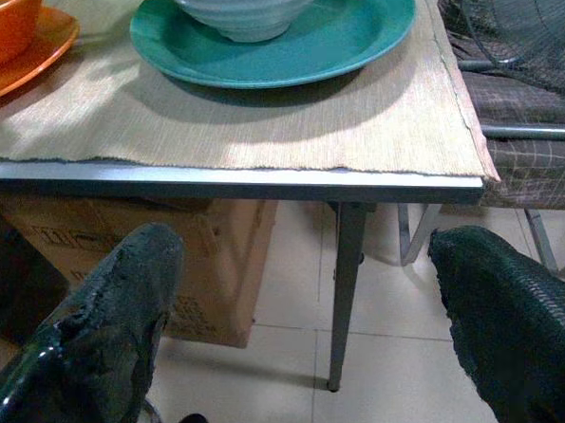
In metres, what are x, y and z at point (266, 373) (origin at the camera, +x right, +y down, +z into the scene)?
(-0.035, 0.346, 0.826)

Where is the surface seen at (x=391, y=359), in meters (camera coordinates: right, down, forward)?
(0.232, 0.317, 0.826)

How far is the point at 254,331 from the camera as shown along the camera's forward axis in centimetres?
87.1

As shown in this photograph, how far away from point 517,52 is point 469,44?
0.108 m

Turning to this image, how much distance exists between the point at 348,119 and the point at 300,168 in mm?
56

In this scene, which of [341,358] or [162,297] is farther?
[341,358]

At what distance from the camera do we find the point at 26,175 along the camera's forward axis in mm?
248

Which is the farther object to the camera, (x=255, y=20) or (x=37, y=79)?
(x=37, y=79)

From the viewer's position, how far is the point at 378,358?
0.828 meters

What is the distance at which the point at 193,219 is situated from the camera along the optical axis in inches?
19.59

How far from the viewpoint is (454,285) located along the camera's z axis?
0.089m

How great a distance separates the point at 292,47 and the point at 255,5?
62 mm

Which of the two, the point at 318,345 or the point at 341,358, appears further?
the point at 318,345

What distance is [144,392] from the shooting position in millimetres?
77

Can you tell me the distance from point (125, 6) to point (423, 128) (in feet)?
1.107

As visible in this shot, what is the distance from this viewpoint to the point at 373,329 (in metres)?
0.860

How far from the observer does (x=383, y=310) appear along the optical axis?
34.63 inches
